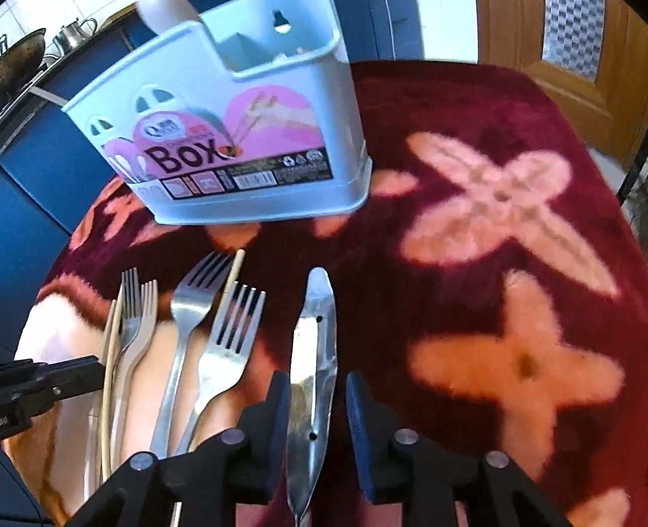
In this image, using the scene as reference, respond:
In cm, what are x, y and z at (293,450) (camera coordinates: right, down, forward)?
(-1.2, 7.2, 10.3)

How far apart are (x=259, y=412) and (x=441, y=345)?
0.083 m

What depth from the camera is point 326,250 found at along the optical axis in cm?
17.7

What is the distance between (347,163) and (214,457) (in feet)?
0.516

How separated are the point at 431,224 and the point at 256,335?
0.117m

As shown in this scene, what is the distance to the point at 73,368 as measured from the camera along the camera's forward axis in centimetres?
13.1

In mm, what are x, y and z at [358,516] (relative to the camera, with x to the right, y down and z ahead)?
(15, 100, 91)

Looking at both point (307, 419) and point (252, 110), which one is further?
point (252, 110)

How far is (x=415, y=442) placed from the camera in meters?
0.071

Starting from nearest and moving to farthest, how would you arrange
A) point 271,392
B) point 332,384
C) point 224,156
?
point 271,392, point 332,384, point 224,156

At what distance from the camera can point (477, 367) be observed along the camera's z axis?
0.115 metres

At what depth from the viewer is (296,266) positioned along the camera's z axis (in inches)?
6.84

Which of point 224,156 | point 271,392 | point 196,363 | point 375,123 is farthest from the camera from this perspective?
point 375,123

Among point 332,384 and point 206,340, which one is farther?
point 206,340

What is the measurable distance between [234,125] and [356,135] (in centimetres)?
7.2

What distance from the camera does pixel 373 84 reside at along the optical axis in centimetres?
29.7

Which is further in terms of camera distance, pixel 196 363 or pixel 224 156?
pixel 224 156

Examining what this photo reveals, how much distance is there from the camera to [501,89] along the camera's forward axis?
0.845 feet

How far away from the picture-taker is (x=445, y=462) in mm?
63

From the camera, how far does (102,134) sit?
15.7 centimetres

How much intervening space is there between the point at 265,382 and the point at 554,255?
6.85 inches

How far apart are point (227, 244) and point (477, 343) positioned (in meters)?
0.162

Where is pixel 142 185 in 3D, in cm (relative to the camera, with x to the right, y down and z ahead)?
(-13.9, -6.4, 20.2)
